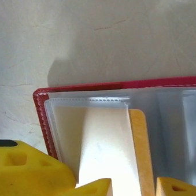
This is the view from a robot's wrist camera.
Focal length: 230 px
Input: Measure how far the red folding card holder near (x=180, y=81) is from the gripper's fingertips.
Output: 48 millimeters
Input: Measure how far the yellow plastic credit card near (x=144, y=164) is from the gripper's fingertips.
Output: 11 millimeters
